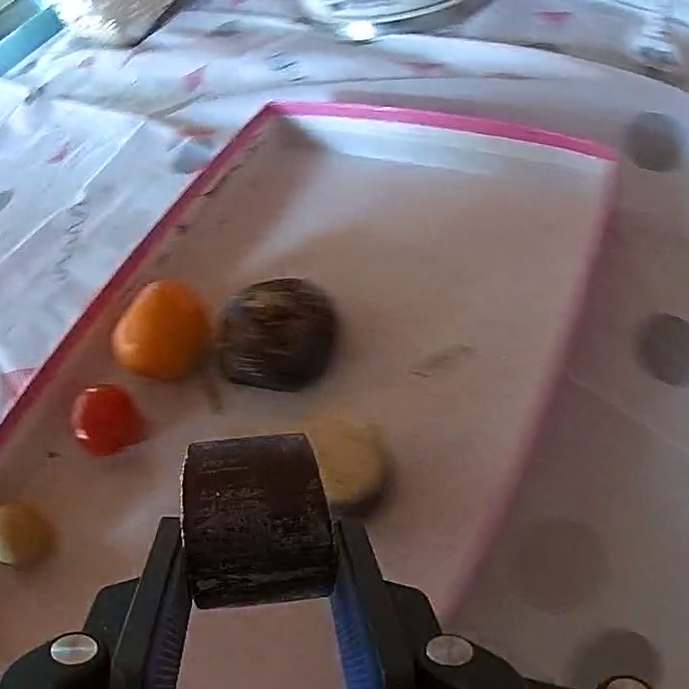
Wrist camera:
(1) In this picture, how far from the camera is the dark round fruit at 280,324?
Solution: 220 millimeters.
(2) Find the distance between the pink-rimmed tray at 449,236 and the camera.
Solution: 247 millimeters.
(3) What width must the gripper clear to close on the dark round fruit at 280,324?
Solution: 45 millimeters.
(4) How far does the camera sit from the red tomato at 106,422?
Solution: 231 millimeters.
